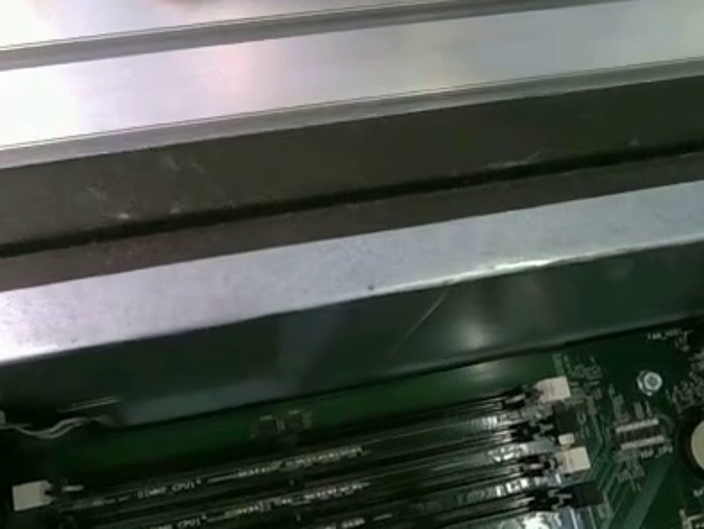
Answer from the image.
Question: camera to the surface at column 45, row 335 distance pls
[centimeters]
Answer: About 6.4 centimeters from the camera.

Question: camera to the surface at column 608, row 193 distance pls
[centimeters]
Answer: About 7.6 centimeters from the camera.

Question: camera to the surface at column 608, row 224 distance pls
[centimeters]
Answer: About 7.5 centimeters from the camera.

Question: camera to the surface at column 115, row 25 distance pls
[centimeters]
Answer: About 27.1 centimeters from the camera.

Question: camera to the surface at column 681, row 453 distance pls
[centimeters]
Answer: About 22.5 centimeters from the camera.

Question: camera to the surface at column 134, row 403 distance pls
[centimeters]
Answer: About 18.1 centimeters from the camera.

